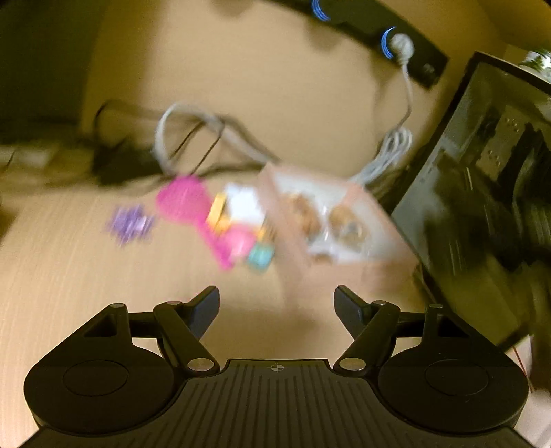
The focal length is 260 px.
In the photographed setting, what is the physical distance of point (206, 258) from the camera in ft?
0.959

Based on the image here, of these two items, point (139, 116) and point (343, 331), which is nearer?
point (343, 331)

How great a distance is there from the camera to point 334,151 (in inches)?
18.44

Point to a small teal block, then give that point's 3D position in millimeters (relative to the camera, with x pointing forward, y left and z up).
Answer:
[260, 257], at (291, 18, -34)

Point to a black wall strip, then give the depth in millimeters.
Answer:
(364, 24), 290 millimeters

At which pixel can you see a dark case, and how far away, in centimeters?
(482, 179), 32.5 centimeters

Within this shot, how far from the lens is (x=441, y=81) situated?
387 millimetres

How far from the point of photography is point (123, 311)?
8.1 cm

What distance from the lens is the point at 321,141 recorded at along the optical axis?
0.450 metres

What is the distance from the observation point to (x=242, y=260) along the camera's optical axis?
0.310m

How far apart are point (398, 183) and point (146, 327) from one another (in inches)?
21.48

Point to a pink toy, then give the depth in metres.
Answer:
(193,203), 0.328 metres

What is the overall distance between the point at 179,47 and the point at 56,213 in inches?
11.26

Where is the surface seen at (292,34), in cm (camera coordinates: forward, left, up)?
(30.9, -2.5, 29.2)

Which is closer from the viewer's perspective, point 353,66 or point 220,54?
point 220,54

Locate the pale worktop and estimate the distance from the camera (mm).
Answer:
(86, 275), 209 mm

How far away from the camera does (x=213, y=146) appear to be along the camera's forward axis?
1.357 ft

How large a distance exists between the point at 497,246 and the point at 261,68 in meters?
0.449

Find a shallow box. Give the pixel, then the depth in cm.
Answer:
[330,220], 40.2 cm

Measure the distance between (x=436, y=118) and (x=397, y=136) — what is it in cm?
14.9

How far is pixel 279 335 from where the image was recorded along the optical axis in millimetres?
251

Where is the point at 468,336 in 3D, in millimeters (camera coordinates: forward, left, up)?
(61, -64, -36)
